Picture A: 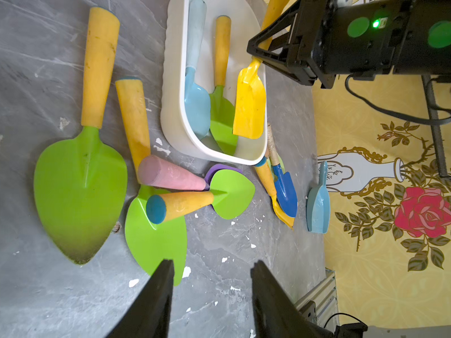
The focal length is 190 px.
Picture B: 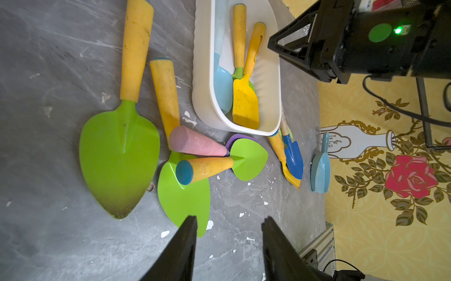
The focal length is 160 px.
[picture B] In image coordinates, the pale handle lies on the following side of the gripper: left.
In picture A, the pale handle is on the left.
